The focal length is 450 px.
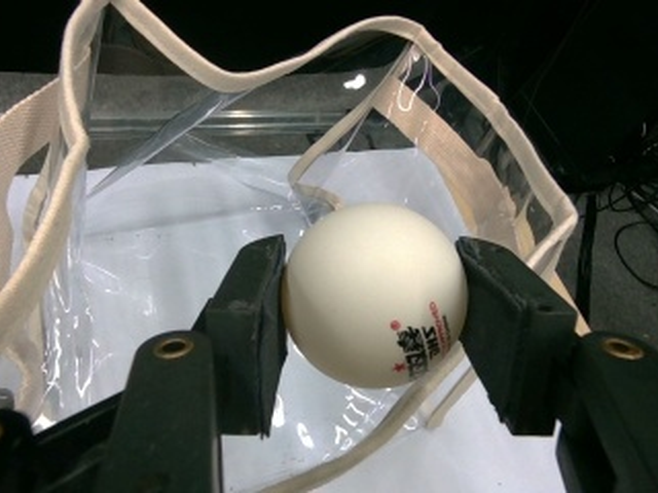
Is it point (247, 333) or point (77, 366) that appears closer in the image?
point (247, 333)

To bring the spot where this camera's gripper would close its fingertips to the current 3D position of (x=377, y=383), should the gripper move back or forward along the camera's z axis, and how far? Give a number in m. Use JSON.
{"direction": "back", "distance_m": 0.026}

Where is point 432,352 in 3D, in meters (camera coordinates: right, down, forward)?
(0.020, 0.020, 0.084)

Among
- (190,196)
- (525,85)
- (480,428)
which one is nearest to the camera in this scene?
(480,428)

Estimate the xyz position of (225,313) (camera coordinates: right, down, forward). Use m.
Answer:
(-0.016, 0.011, 0.071)

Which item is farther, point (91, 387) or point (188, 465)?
point (91, 387)

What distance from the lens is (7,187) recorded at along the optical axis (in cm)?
17.9

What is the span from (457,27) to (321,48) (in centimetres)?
118.3

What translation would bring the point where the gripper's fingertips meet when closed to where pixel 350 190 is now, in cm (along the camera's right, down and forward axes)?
(1.0, -6.0, 31.1)

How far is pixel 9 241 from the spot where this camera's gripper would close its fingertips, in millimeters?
144

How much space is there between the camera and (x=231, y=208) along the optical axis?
0.381m

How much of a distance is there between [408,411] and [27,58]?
39.80 inches

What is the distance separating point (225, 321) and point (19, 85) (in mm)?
1452

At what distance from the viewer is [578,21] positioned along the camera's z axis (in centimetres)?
116.5

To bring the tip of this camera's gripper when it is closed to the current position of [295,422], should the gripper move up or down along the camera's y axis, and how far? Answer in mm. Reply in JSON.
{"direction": "down", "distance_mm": 113}

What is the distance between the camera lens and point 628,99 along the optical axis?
4.006 ft

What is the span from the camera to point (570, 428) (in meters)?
0.068

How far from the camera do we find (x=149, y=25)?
7.64 inches

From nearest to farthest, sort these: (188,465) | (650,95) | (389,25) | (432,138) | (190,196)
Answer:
(188,465)
(389,25)
(432,138)
(190,196)
(650,95)

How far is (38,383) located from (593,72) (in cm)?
147.7

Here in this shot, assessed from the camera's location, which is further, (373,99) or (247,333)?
(373,99)

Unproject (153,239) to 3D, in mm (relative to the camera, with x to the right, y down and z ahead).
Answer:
(-137, -6, 350)

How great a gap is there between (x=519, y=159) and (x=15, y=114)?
234 mm

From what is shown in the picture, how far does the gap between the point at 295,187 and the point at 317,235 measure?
0.909 ft

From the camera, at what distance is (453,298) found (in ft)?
0.285

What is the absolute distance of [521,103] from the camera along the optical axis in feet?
4.581

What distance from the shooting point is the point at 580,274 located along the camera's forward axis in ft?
4.297
